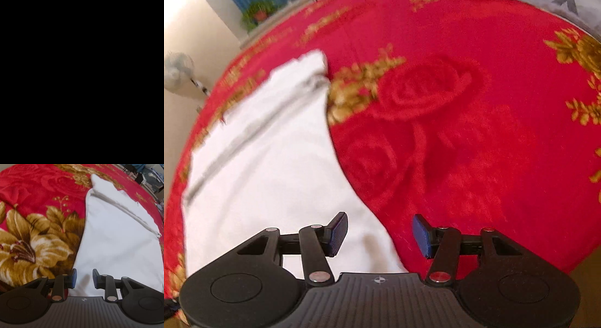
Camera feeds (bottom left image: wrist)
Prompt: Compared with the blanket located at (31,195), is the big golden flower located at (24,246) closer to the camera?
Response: Yes

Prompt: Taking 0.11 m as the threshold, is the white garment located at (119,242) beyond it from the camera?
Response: Yes

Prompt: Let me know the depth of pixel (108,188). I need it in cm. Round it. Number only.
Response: 35

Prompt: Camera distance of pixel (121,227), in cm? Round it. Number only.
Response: 27

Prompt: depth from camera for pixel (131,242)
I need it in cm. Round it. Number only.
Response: 27

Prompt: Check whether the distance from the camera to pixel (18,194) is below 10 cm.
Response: No

